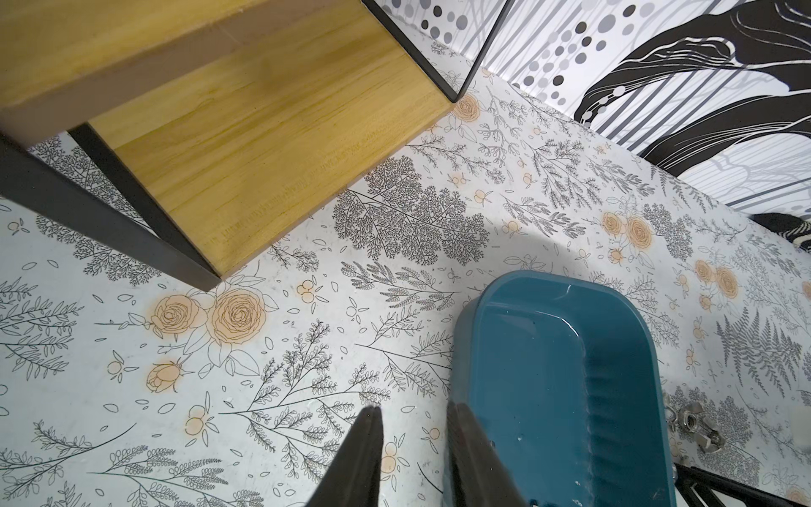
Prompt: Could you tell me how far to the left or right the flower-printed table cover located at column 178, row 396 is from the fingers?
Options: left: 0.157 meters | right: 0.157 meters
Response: left: 0.157 meters

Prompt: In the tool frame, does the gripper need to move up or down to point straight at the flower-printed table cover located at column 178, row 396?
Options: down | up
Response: down

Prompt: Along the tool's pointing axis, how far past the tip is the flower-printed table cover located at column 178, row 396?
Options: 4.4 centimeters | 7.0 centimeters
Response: 7.0 centimeters

